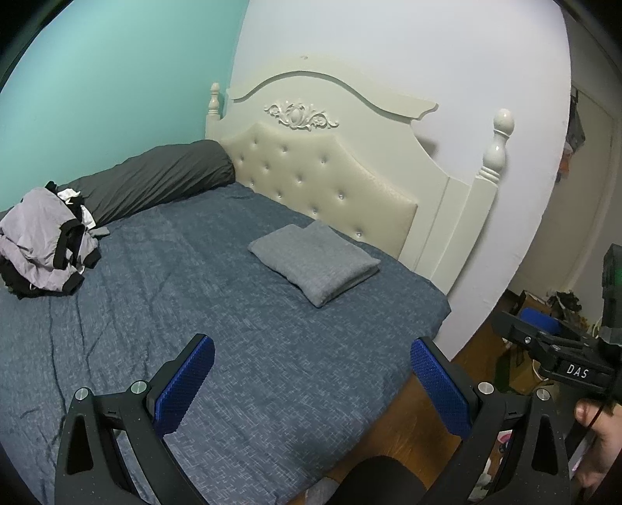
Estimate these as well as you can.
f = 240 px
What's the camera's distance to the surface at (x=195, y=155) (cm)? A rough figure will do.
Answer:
95cm.
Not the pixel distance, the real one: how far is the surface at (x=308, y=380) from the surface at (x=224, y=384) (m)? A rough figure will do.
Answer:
0.15m.
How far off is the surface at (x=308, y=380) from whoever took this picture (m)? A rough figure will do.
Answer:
0.40m.
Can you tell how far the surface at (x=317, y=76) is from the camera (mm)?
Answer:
646mm.
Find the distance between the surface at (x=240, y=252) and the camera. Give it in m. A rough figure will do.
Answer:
0.71m.
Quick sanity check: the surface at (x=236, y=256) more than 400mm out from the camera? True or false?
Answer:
True.
